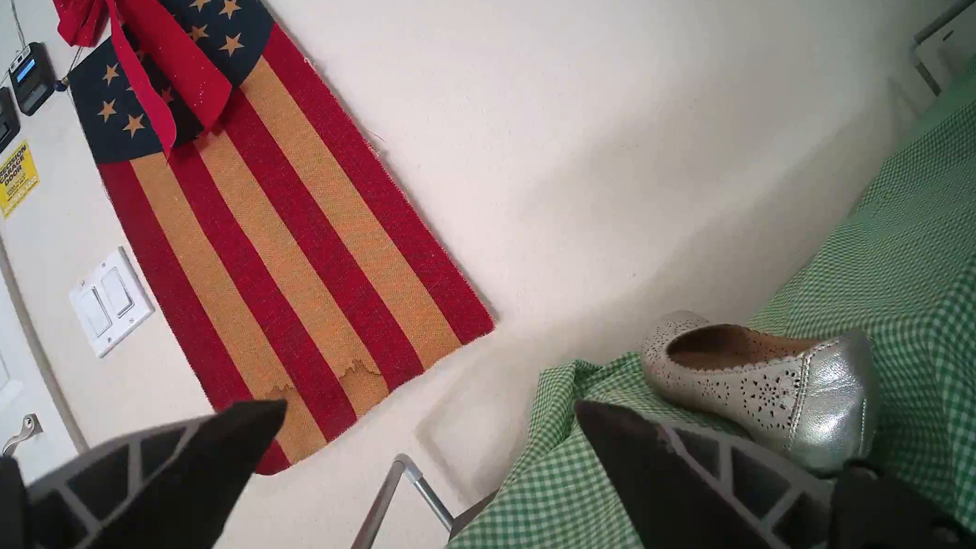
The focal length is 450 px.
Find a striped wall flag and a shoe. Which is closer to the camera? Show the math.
Striped wall flag: pixel (304, 286), depth ~ 54.7 cm
Shoe: pixel (799, 395), depth ~ 20.0 cm
Depths: 20.0 < 54.7
Closer to the camera: shoe
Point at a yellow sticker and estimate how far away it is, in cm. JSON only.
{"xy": [14, 177], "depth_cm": 64.0}
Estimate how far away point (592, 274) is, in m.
0.510
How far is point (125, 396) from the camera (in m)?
0.571
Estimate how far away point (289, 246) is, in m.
0.554
